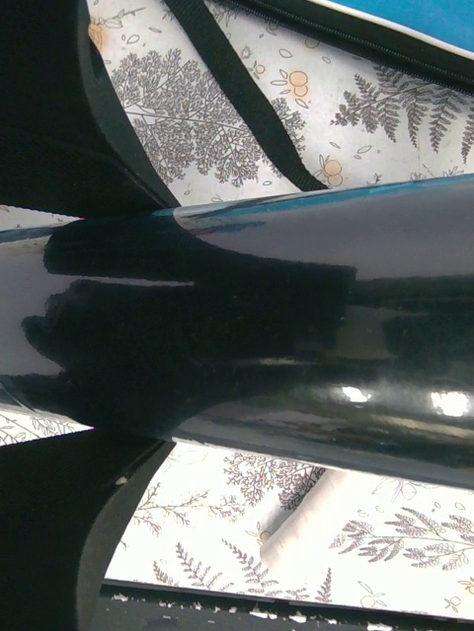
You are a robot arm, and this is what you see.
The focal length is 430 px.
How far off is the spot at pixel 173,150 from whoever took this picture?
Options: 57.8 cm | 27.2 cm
27.2 cm
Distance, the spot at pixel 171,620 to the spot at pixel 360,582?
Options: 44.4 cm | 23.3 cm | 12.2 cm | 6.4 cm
12.2 cm
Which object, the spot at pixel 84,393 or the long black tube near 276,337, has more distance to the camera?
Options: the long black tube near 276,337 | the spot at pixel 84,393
the spot at pixel 84,393
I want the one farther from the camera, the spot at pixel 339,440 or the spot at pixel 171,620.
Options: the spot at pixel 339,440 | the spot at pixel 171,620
the spot at pixel 171,620
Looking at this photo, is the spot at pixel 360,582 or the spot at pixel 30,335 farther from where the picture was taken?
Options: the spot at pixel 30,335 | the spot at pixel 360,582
the spot at pixel 360,582
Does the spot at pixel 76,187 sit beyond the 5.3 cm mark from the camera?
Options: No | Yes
Yes
